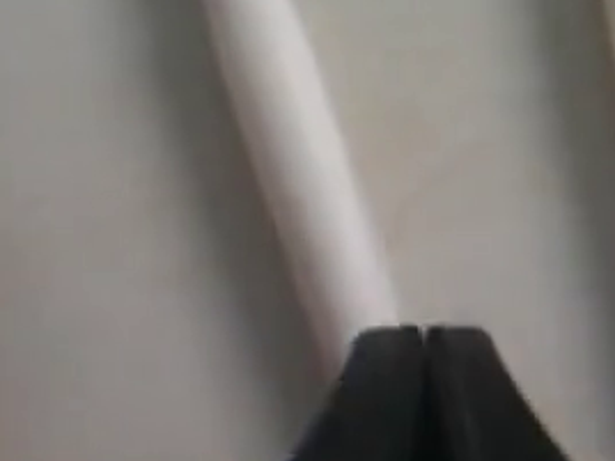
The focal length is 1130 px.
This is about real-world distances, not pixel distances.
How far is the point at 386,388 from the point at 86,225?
0.290 ft

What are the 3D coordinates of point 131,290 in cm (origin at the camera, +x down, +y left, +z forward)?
(0.9, 2.7, 18.0)

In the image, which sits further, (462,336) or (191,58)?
(191,58)

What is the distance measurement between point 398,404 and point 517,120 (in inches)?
3.45

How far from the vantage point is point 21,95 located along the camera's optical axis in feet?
0.57

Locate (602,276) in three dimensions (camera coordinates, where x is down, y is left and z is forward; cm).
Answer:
(0.8, -4.8, 18.1)

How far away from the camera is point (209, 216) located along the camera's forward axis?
0.18 meters

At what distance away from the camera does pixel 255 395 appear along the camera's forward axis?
0.603 feet

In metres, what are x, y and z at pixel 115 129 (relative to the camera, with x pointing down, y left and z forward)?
(-0.016, 0.029, 0.175)

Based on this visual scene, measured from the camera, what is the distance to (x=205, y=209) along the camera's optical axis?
17.8 centimetres

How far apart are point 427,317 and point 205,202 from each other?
40 mm

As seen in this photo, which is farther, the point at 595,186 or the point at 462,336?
the point at 595,186

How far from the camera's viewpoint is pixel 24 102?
174mm

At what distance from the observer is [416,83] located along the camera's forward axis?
175mm

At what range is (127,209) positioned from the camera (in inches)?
7.00

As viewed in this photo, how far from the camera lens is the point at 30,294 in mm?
180

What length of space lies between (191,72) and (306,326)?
0.144ft

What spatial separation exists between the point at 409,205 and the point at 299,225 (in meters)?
0.02

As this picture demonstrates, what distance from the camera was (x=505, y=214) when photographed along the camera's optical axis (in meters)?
0.18
